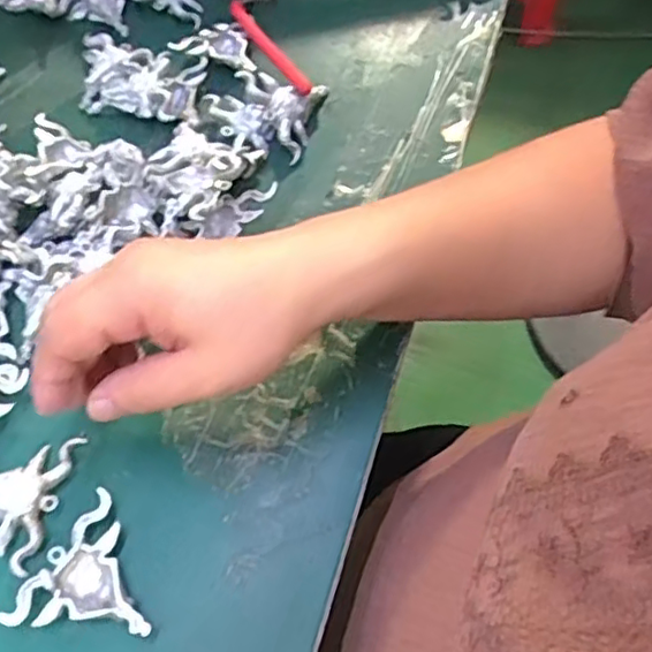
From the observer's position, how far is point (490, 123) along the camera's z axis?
1308 millimetres

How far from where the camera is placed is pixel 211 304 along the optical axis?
0.260 m

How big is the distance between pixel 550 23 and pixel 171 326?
154.1 centimetres

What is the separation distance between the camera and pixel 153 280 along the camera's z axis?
0.254 metres

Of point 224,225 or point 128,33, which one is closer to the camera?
point 224,225

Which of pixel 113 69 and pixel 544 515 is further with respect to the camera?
pixel 113 69

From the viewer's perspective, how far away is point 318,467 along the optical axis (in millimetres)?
332

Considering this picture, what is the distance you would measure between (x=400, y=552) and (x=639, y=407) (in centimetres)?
16.8

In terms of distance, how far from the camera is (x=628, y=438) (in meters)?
0.197

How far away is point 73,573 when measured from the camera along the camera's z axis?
30.4cm

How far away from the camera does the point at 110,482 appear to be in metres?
0.328

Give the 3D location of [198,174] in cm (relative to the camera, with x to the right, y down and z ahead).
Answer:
(-6.9, -8.3, 37.9)

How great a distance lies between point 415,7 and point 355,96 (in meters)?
0.092

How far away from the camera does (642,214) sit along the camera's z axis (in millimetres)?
307

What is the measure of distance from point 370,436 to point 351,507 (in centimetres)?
3.5

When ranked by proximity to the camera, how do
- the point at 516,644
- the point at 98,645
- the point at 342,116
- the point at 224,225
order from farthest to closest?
1. the point at 342,116
2. the point at 224,225
3. the point at 98,645
4. the point at 516,644

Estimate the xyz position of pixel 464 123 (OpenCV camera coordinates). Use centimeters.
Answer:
(8.5, -12.4, 42.9)

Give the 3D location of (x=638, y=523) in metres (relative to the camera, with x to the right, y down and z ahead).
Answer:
(0.080, 0.050, 0.185)

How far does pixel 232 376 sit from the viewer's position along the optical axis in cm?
27.0

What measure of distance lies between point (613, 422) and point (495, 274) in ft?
0.415

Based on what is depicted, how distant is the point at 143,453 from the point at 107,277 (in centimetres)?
11.0

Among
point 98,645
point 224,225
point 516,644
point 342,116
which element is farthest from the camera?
point 342,116

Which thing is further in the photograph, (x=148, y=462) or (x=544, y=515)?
(x=148, y=462)
